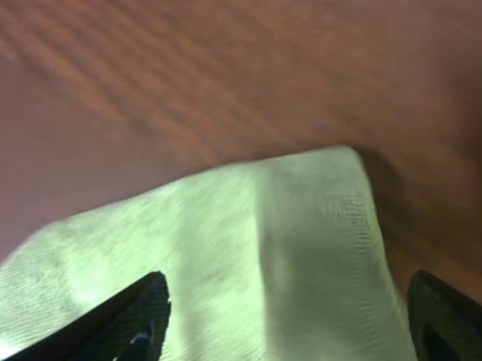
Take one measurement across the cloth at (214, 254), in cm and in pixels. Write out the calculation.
Real span ~ 21.2 cm
Opposite edges: (12, 254), (384, 254)
Apparent span = 384 - 12 = 372 px
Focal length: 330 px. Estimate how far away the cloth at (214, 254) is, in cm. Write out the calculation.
Depth = focal length * real span / apparent span = 330 * 21.2 / 372 = 18.8 cm
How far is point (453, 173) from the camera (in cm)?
19.1
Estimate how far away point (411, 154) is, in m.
0.193
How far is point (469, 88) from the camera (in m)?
0.199
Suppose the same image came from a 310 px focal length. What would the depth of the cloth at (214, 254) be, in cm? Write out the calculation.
Depth = focal length * real span / apparent span = 310 * 21.2 / 372 = 17.7 cm
